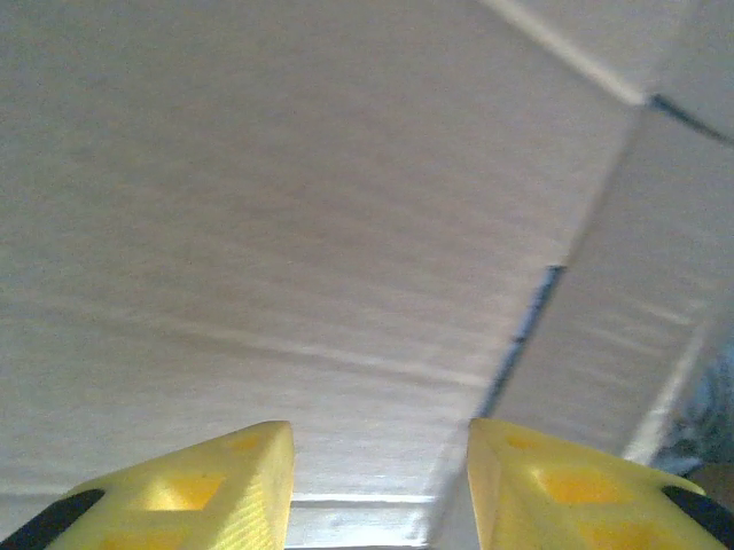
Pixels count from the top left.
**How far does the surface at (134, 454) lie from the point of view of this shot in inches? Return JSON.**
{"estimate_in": 4}

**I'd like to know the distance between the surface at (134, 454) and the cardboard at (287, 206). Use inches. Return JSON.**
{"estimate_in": 3}

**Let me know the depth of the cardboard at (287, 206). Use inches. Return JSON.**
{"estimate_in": 4}

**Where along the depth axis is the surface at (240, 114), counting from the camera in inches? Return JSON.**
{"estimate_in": 4}

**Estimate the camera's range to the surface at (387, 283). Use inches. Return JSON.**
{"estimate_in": 5}

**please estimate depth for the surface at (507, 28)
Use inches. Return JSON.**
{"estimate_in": 4}

